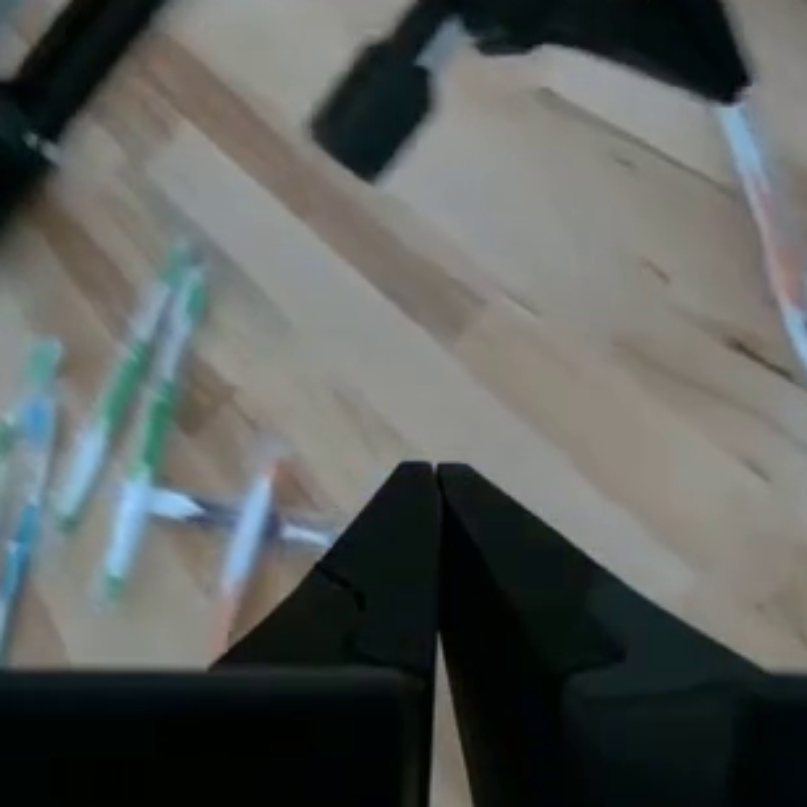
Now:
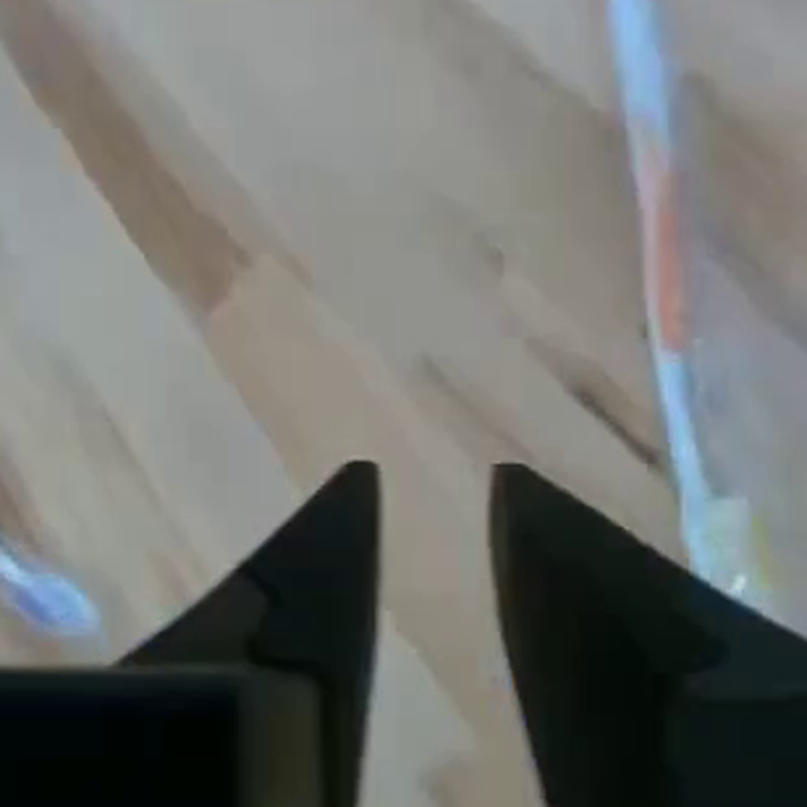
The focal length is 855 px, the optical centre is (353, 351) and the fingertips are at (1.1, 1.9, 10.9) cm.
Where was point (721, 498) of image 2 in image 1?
out of view
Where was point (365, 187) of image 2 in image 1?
[564, 246]
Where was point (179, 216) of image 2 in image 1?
[426, 282]
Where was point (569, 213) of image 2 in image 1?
[710, 242]
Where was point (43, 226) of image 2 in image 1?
[314, 303]
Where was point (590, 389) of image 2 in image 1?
[740, 341]
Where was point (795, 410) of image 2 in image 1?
out of view
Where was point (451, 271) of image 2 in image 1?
[632, 288]
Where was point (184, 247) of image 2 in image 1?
[433, 301]
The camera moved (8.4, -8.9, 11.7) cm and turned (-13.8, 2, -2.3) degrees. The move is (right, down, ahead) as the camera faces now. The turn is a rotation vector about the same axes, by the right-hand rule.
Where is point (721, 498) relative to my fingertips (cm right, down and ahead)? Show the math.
Match in image 1: out of view, so can't triangulate
Estimated depth ≈ 20.0 cm
Right of the camera = (x - centre x) × depth / focal length = (721 - 353) × 20.0 / 855 = 8.6 cm
Down from the camera = (y - centre y) × depth / focal length = (498 - 351) × 20.0 / 855 = 3.4 cm
Offset = (right, down, depth) - fingertips = (8.6, 3.4, 20.0) - (1.1, 1.9, 10.9) = (7.5, 1.5, 9.1) cm
If I closed now, would that point be between the fingertips? no
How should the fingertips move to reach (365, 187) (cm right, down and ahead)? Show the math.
Match in image 1: (564, 246)
Lens distortion: small
Without the rotation = (564, 246) rotated by (13.8, -2, 2.3) degrees = (553, 37)
Disparity in x = 553 - 365 = 188 px
Pixels from centre = 553 - 353 = 200 px
Depth = (focal length × move right - pixels from centre × move ahead) / disparity = (855 × 8.4 - 200 × 11.7) / 188 = (7182 - 2340) / 188 = 4842 / 188 = 25.8 cm
Right of the camera = (x - centre x) × depth / focal length = (365 - 353) × 25.8 / 855 = 0.4 cm
Down from the camera = (y - centre y) × depth / focal length = (187 - 351) × 25.8 / 855 = -4.9 cm
Offset = (right, down, depth) - fingertips = (0.4, -4.9, 25.8) - (1.1, 1.9, 10.9) = (-0.7, -6.8, 14.9) cm
If I closed now, would that point be between the fingertips? no
